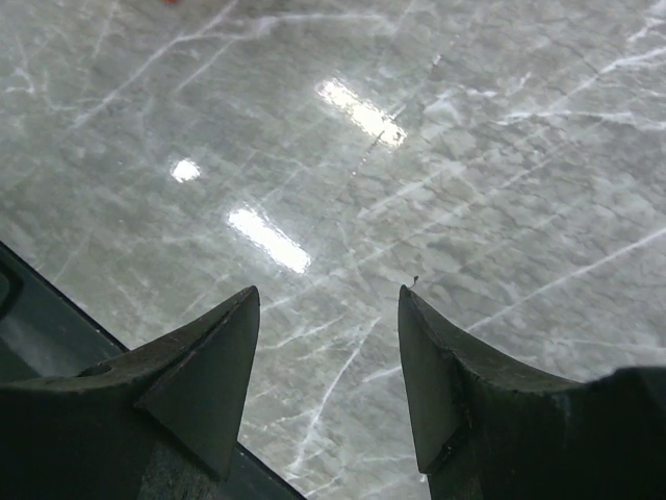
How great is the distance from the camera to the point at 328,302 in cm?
29.5

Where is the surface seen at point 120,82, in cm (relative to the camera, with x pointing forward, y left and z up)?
(30.5, 16.6, 12.4)

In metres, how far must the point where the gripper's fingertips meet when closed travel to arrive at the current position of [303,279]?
0.15

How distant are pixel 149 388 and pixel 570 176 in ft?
0.90

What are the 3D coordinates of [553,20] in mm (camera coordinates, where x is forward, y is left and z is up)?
(257, -134, 144)

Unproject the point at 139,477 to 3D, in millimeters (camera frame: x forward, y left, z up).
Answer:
(68, 34, -38)

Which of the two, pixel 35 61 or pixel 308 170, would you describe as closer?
pixel 308 170

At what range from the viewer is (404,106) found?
0.28 m

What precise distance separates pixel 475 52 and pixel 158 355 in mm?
266

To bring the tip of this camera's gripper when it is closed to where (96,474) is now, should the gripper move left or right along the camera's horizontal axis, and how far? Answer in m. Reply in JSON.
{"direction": "left", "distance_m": 0.030}

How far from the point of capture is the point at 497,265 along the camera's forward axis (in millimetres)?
275

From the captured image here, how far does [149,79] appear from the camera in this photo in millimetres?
301

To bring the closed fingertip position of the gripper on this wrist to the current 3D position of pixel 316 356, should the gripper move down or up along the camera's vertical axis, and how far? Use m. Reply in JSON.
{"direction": "down", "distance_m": 0.061}

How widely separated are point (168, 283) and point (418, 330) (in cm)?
25.7

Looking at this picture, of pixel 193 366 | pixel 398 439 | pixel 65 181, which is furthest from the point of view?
pixel 65 181

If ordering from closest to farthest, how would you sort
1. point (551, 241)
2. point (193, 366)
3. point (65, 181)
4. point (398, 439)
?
1. point (193, 366)
2. point (551, 241)
3. point (398, 439)
4. point (65, 181)

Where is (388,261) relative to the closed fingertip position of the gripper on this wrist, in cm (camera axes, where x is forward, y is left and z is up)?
(13.7, -3.8, 0.9)

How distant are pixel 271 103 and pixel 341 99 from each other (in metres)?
0.05

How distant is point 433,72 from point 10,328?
387mm

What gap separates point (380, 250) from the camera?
0.938 ft

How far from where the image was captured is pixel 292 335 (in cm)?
30.1

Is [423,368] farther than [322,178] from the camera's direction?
No

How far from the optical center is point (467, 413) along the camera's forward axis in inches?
2.55

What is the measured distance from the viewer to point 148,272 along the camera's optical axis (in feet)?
1.03

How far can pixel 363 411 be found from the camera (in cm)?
29.8

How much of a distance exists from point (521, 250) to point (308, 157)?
15.8 cm

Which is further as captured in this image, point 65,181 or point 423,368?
point 65,181
